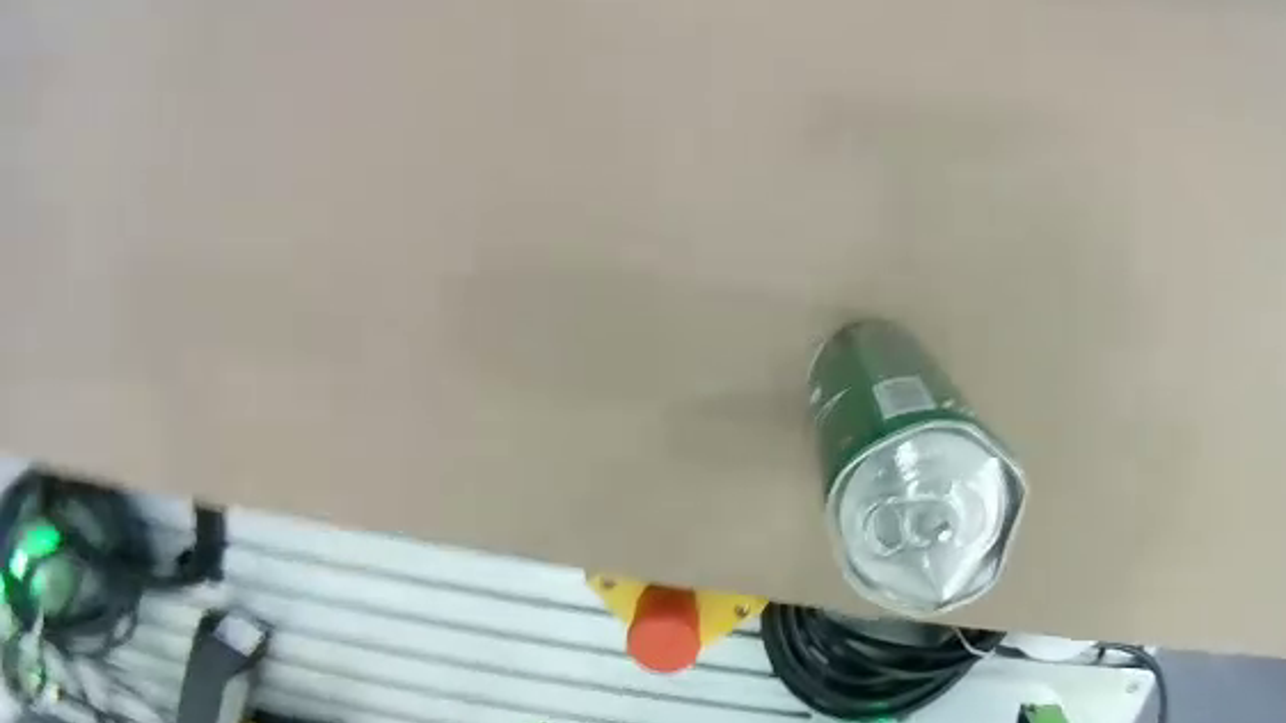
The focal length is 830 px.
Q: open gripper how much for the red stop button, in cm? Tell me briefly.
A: About 3.1 centimetres.
